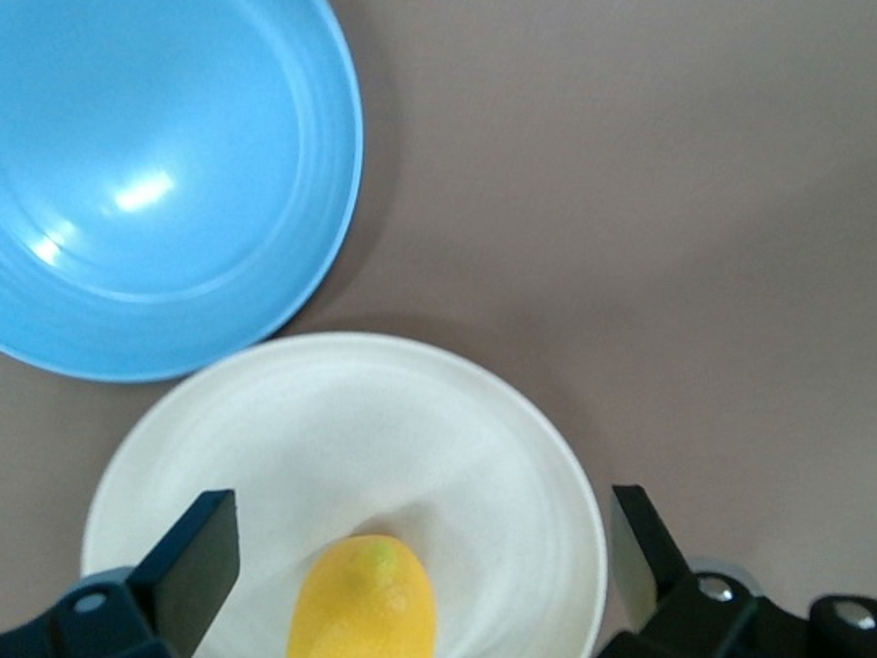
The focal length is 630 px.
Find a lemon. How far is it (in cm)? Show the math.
Pixel: (366, 601)
Endpoints: (298, 595), (433, 595)
Size in pixels = 433 - 298 = 135 px
Real size: about 5.6 cm
Depth = focal length * real size / size in pixels = 630 * 5.6 / 135 = 26.1 cm
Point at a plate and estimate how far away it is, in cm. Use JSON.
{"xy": [480, 444], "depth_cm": 27.8}
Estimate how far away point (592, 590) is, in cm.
28.2
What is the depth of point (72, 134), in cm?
26.2
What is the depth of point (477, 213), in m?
0.279
